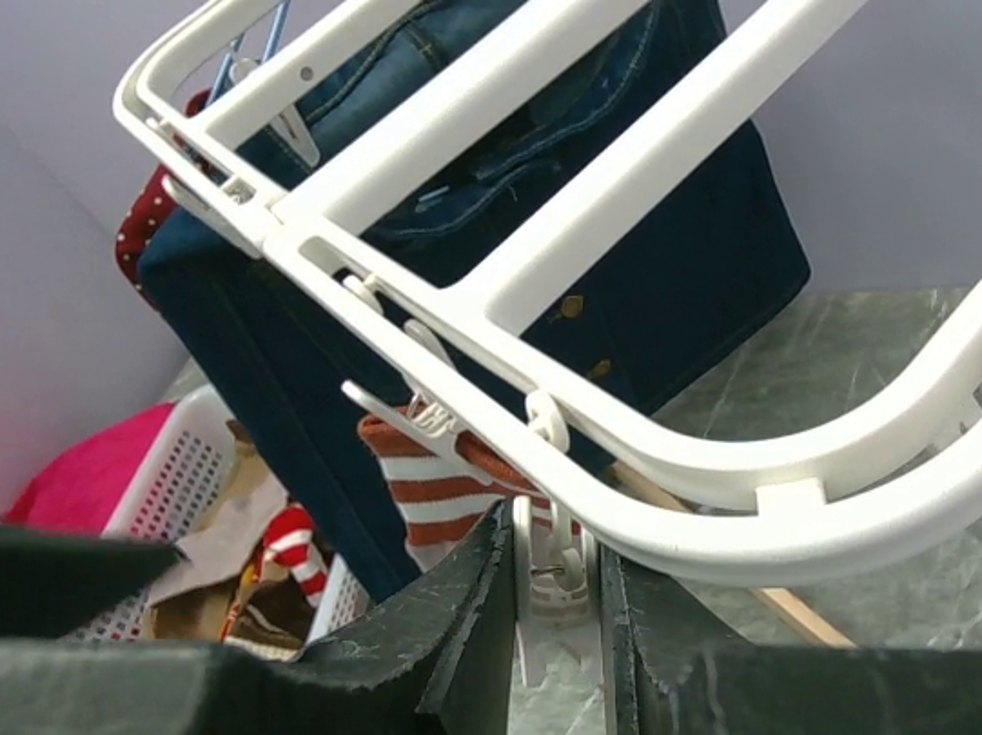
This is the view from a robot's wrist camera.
- Please say distance from gripper finger tip until the white clip at <294, 140>. In millimeters, please.
- ~273 millimetres
